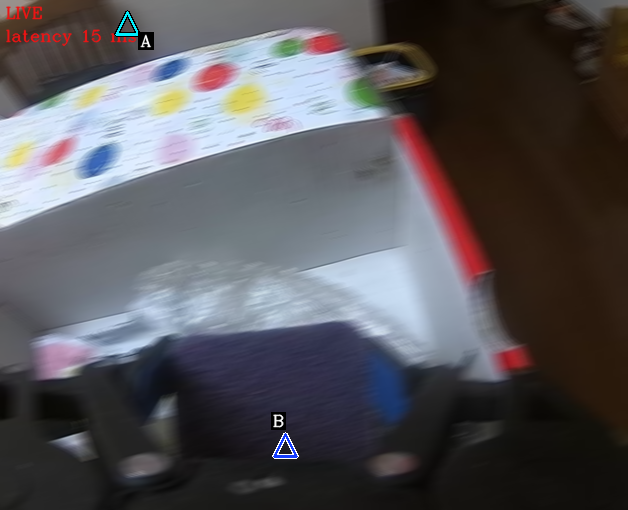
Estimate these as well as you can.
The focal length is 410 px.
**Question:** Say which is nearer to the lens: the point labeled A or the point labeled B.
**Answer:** point labeled B

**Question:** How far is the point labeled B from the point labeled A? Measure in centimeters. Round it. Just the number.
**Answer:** 122

